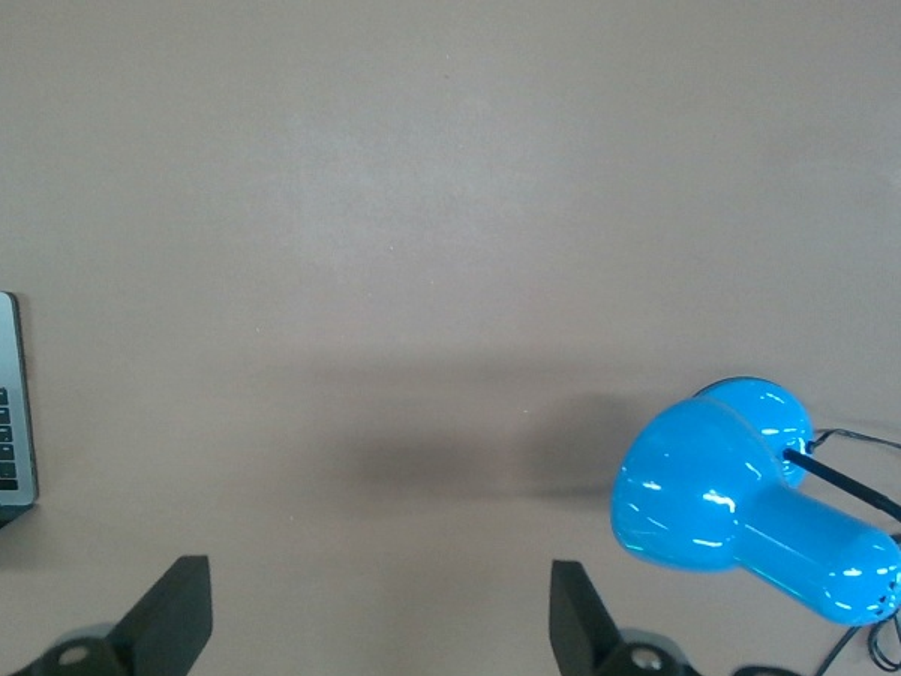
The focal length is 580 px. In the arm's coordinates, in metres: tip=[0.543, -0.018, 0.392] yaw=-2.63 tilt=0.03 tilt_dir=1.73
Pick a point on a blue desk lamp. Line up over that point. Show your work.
Blue desk lamp: pixel (706, 501)
Spot straight below the gripper: (413, 365)
Offset right in the picture ≈ 0.174 m
Offset up in the picture ≈ -0.047 m
Picture right, in the arm's axes = (cos(yaw), sin(yaw)) = (cos(-2.63), sin(-2.63)) = (-0.872, -0.490)
Picture up, in the arm's axes = (-sin(yaw), cos(yaw)) = (0.490, -0.872)
Move = offset right × picture right + offset up × picture up = 0.174 × (-0.872, -0.490) + (-0.047) × (0.490, -0.872) = (-0.175, -0.044) m
New position = tip + move = (0.543, -0.018) + (-0.175, -0.044) = (0.368, -0.062) m
Distance to move = √((-0.175)² + (-0.044)²) = 0.180 m
Lined up already (within 0.02 m)? 0.180 ≥ 0.02, so no
